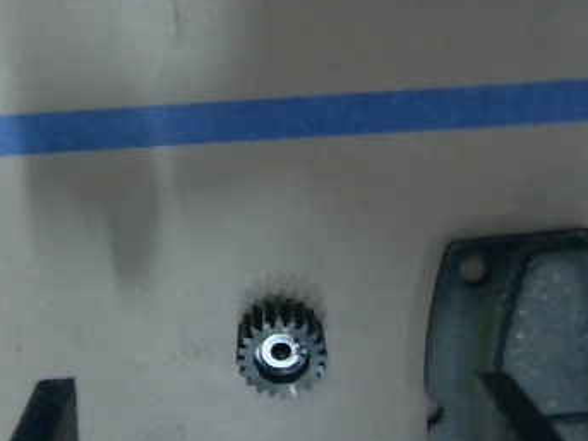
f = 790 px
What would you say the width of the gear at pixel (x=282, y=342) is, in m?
Roughly 0.022m.

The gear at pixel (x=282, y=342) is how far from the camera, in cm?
It's roughly 19.6cm from the lens.

